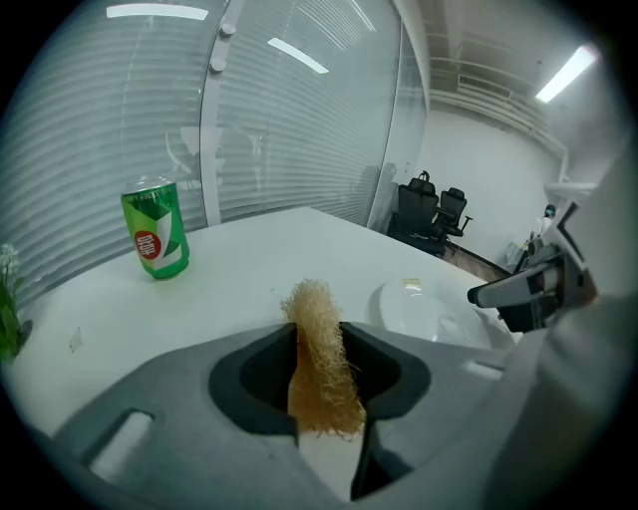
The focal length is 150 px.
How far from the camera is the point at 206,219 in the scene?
0.976 ft

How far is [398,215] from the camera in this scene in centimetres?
132.0

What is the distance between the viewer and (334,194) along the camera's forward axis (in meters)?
0.680

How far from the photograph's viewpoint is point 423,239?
1336 millimetres

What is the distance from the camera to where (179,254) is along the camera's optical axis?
0.142 m

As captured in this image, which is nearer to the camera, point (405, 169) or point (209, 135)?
point (209, 135)

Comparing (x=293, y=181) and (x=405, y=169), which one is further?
(x=405, y=169)

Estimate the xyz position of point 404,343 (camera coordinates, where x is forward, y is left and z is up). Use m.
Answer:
(0.062, -0.043, -0.045)

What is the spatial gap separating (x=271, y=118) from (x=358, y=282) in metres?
0.436

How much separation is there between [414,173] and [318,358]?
323.0cm

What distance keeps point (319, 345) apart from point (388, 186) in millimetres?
1541

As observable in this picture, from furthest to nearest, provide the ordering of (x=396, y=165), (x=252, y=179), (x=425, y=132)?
1. (x=425, y=132)
2. (x=396, y=165)
3. (x=252, y=179)

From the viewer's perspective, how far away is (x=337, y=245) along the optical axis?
0.290 m

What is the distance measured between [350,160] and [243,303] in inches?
29.43

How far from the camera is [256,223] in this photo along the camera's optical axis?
1.066ft

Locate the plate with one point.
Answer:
(429,310)

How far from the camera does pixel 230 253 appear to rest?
21.4 centimetres

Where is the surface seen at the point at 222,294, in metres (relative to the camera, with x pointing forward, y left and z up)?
(0.150, 0.107, -0.048)

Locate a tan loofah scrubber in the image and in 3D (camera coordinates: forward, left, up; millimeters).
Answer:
(314, 304), at (91, 2, -33)
